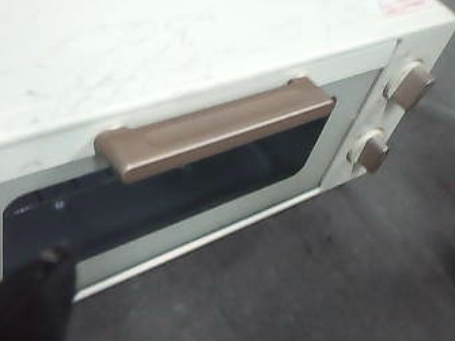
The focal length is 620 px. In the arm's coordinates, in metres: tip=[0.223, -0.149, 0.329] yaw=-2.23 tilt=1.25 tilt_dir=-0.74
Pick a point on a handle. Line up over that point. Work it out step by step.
Handle: pixel (216, 128)
Spot straight below the gripper: below the picture
Error right in the picture ~ -0.003 m
Error up in the picture ~ 0.159 m
Picture right, in the arm's axes = (cos(yaw), sin(yaw)) = (cos(-2.23), sin(-2.23)) = (-0.612, -0.790)
Picture up, in the arm's axes = (-sin(yaw), cos(yaw)) = (0.790, -0.612)
Move = error right * picture right + error up * picture up = -0.003 * (-0.612, -0.790) + 0.159 * (0.790, -0.612) = (0.127, -0.095) m
Target = tip + move = (0.223, -0.149) + (0.127, -0.095) = (0.350, -0.244) m
Length of the move = sqrt(0.127**2 + (-0.095)**2) = 0.159 m
Lined up before moving (within 0.02 m)? 0.159 >= 0.02, so no
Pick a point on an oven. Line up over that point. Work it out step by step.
Oven: pixel (121, 16)
Spot straight below the gripper: below the picture
Error right in the picture ~ -0.062 m
Error up in the picture ~ 0.212 m
Picture right, in the arm's axes = (cos(yaw), sin(yaw)) = (cos(-2.23), sin(-2.23)) = (-0.612, -0.790)
Picture up, in the arm's axes = (-sin(yaw), cos(yaw)) = (0.790, -0.612)
Move = error right * picture right + error up * picture up = -0.062 * (-0.612, -0.790) + 0.212 * (0.790, -0.612) = (0.205, -0.081) m
Target = tip + move = (0.223, -0.149) + (0.205, -0.081) = (0.428, -0.230) m
Length of the move = sqrt(0.205**2 + (-0.081)**2) = 0.220 m
Lined up before moving (within 0.02 m)? 0.220 >= 0.02, so no
